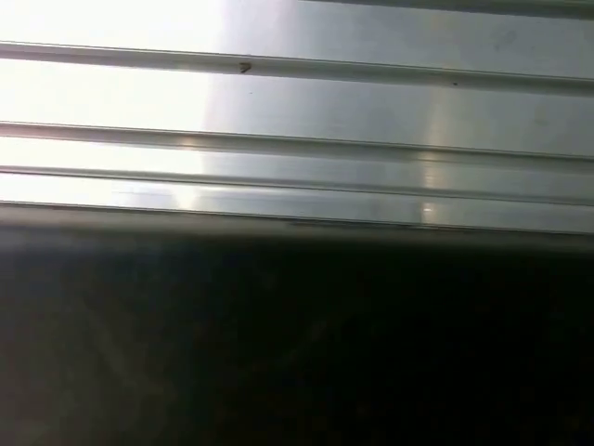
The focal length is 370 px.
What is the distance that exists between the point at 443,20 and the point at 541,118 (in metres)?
0.072

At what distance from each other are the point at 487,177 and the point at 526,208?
2.6 centimetres

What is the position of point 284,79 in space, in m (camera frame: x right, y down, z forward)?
(-0.006, -0.076, 0.189)

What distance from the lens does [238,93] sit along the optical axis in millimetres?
189

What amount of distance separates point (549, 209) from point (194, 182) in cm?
18.9

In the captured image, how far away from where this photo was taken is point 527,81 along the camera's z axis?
0.188 metres

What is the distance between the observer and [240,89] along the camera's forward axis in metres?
0.189

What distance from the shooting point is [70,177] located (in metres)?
0.194

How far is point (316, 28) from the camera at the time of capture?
0.616 feet

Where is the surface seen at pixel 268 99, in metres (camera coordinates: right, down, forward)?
(-0.015, -0.066, 0.189)

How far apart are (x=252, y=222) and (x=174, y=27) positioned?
10.8 centimetres

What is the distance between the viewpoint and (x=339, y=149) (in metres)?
0.194

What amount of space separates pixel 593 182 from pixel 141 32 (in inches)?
9.79

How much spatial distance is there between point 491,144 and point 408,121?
4.5 cm

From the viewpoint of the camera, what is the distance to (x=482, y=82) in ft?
0.618

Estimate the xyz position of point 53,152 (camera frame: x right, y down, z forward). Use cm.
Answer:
(-12.9, -3.9, 19.2)

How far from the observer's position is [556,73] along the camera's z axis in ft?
0.614

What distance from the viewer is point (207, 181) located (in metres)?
0.195
